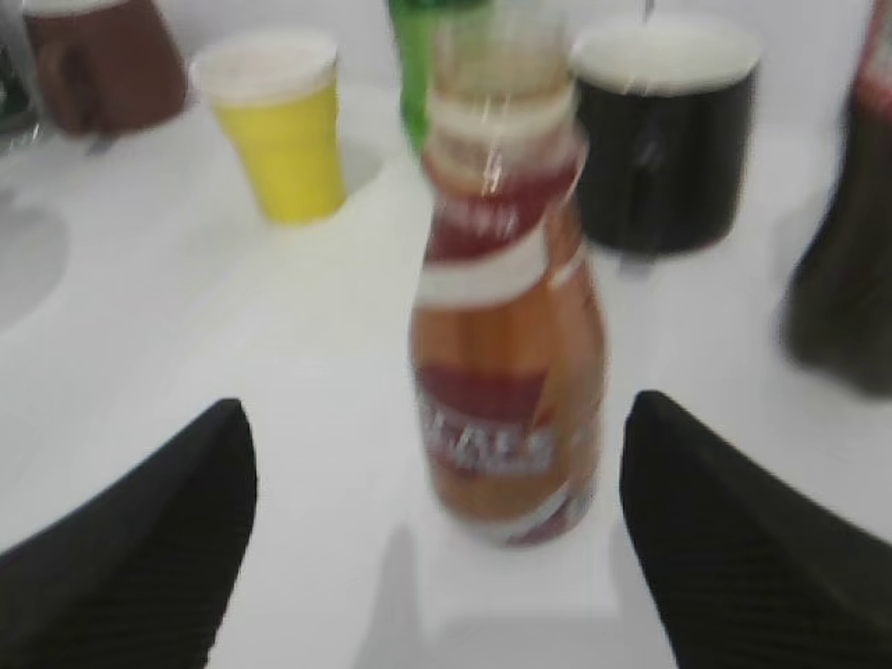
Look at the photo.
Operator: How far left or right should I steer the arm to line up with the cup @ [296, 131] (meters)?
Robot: left: 0.08
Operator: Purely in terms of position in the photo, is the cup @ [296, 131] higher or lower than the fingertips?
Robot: higher
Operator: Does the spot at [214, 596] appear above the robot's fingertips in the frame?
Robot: no
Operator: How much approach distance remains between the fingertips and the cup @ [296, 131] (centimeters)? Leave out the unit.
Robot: 29
